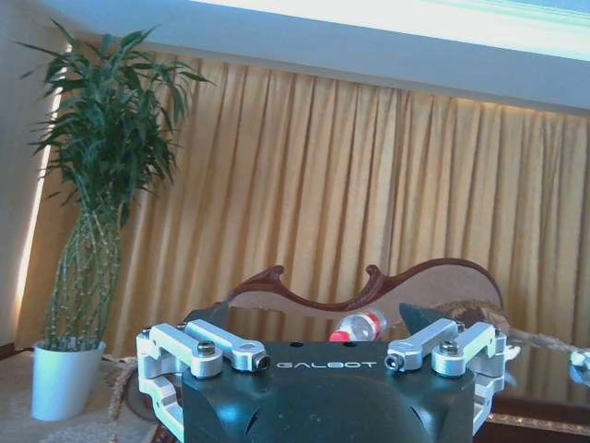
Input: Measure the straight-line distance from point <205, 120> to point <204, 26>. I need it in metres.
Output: 0.688 m
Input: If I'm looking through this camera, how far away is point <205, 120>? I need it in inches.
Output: 107.1 in
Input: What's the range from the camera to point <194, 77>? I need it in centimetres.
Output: 219.1 cm
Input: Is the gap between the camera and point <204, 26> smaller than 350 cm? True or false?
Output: True
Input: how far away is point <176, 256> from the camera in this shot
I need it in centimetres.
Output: 264.1 cm
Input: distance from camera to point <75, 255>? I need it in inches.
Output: 75.0 in
